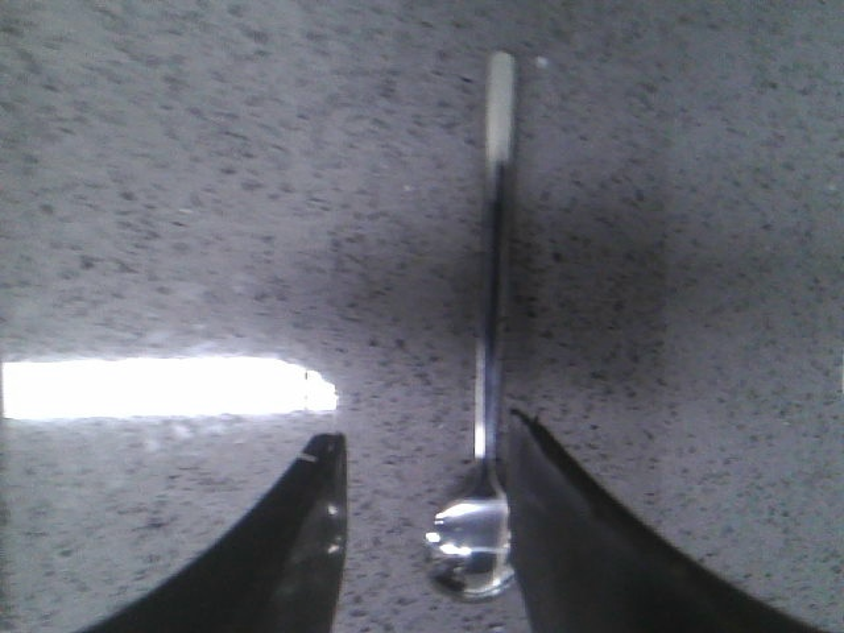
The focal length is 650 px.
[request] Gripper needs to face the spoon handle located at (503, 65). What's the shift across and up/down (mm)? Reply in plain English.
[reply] 24 mm right and 68 mm up to line up with the spoon handle.
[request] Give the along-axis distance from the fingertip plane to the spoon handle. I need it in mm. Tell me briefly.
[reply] 126 mm along the approach axis.
